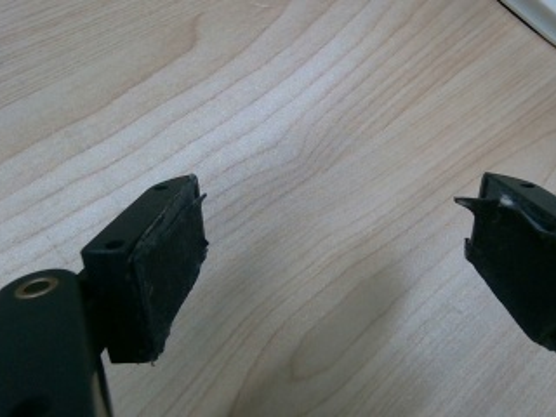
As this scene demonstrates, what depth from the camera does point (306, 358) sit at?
0.372 ft

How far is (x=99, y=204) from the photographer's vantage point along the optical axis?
12.9 centimetres

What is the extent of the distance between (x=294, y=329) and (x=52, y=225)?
0.273 ft

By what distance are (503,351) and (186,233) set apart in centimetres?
10.5

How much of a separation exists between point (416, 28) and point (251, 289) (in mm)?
135

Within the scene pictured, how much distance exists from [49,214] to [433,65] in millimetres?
156

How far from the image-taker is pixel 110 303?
7.4 cm

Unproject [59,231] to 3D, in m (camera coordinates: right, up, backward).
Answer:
(-0.068, -0.007, -0.125)

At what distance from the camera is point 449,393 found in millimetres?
110

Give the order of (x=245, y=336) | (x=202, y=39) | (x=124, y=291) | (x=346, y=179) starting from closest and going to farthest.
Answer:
(x=124, y=291), (x=245, y=336), (x=346, y=179), (x=202, y=39)

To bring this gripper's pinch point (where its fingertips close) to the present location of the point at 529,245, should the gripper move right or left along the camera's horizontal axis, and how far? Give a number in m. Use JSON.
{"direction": "right", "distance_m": 0.040}

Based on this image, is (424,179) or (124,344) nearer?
(124,344)

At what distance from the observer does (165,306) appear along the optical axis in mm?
83

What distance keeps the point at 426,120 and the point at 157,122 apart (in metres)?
0.103

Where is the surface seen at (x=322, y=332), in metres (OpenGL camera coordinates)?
(0.014, -0.039, -0.116)

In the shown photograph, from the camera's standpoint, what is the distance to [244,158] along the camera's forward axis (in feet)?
0.450

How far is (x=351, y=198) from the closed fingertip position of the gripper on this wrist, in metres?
0.029

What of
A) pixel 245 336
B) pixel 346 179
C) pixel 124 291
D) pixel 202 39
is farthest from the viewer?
pixel 202 39

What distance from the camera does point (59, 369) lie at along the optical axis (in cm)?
5.4

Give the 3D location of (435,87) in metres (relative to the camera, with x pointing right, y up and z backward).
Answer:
(0.066, 0.051, -0.152)

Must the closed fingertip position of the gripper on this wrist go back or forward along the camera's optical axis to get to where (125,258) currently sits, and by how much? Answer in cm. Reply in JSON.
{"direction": "back", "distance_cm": 3.6}

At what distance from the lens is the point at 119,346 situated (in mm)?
77

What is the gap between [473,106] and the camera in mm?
150

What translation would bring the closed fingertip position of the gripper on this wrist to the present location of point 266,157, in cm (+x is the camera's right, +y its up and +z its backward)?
(-1.9, 1.4, -3.1)

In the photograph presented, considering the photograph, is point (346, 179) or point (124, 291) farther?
point (346, 179)

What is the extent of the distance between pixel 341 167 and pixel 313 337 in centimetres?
6.0

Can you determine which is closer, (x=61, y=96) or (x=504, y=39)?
(x=61, y=96)
